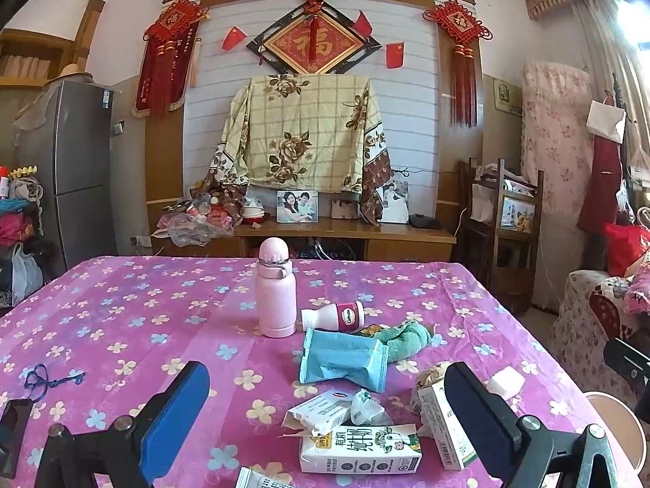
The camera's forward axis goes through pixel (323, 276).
Operator: Estimate where the pink flask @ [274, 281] is relative to the camera in 3D, returning x, y, z in meters with axes x right, y down, z forward.
Robot: -0.081, -0.006, 0.438
Operator: Along the camera axes (x right, y down, z forward), how far is the small white bottle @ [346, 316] from the camera in each direction? Give signed values in meters.
Robot: 0.038, 0.054, 0.483
Operator: Give the 3D coordinates of the blue foil packet relative to the camera origin, in meters, with the axis convention x right, y down, z forward.
Robot: 0.010, 0.099, 0.387
